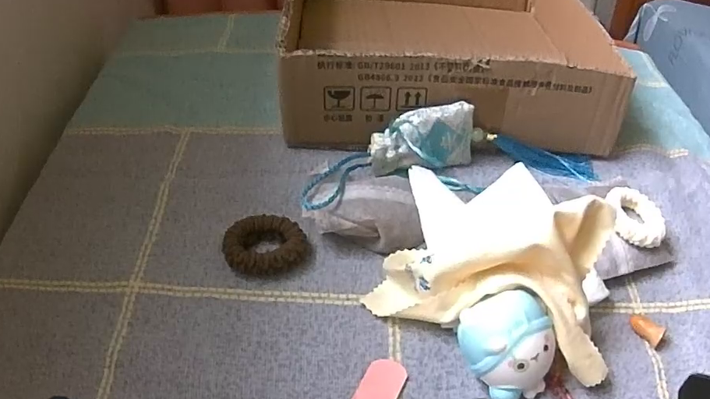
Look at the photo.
If the image is covered over from the bottom upward, is the tassel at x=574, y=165 hidden before the cream scrunchie at x=643, y=232? no
Would choosing the blue-white squishy toy be an error if the request was for whichever of the blue-white squishy toy and the cream scrunchie at x=643, y=232 is further left in the image? no
After swapping the cream scrunchie at x=643, y=232 with the blue-white squishy toy, is the blue-white squishy toy on the left or right side of the cream scrunchie at x=643, y=232, as seen by the camera? right
Is the tassel's pixel column index in the image higher than the brown scrunchie at x=258, y=229's? yes
Suppose the robot spins its wrist half a turn around the camera's viewing axis. Would the tassel then appear left or right of the brown scrunchie at x=258, y=229? left
